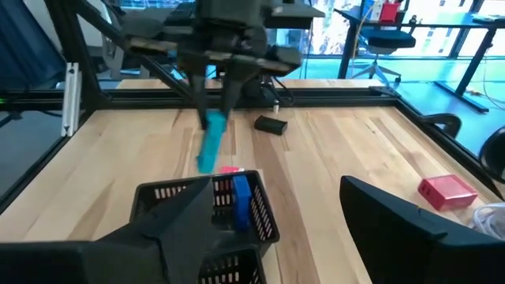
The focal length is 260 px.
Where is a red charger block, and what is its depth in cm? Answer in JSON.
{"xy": [450, 194], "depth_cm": 35.7}
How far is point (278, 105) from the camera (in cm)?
60.4
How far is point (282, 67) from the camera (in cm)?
28.0
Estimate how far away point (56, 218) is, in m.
0.330
